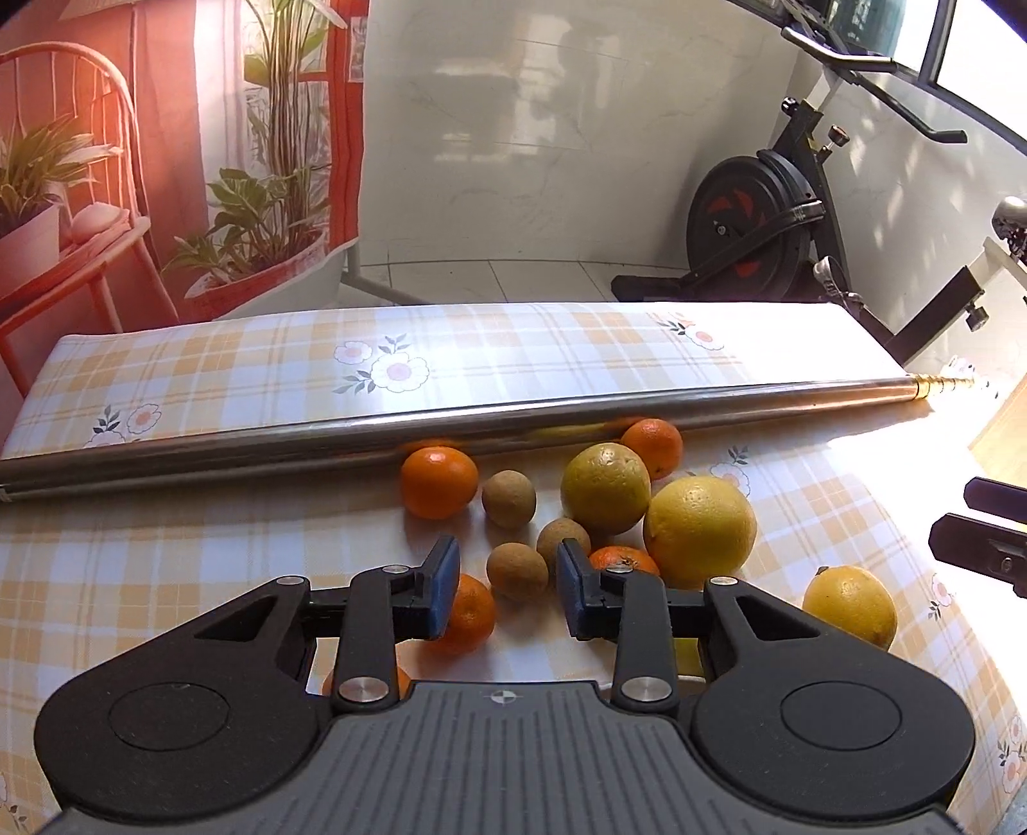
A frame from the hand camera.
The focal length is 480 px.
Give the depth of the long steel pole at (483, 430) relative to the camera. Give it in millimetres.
Somewhere near 255 mm.
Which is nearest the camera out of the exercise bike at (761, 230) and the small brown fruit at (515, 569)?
The closer one is the small brown fruit.
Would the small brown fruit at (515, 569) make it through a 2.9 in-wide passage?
Yes
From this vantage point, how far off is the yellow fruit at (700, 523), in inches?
The depth is 8.1 in.
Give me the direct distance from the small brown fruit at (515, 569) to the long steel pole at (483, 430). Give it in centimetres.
My estimate is 7.9 cm.
